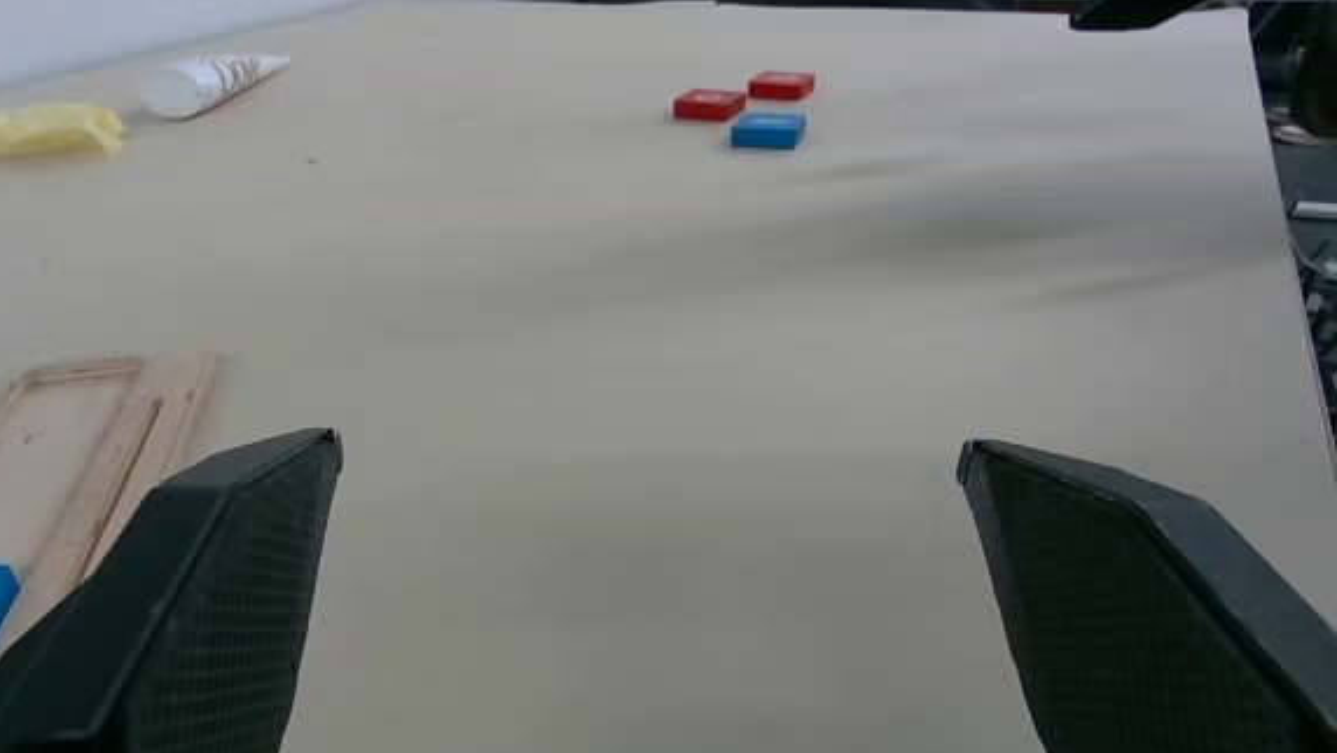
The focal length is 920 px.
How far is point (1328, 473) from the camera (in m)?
0.20
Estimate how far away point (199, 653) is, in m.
0.07
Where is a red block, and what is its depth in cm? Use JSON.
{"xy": [707, 104], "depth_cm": 48.5}
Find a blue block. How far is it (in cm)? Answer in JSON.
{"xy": [758, 127], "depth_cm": 43.7}
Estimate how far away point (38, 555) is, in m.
0.20
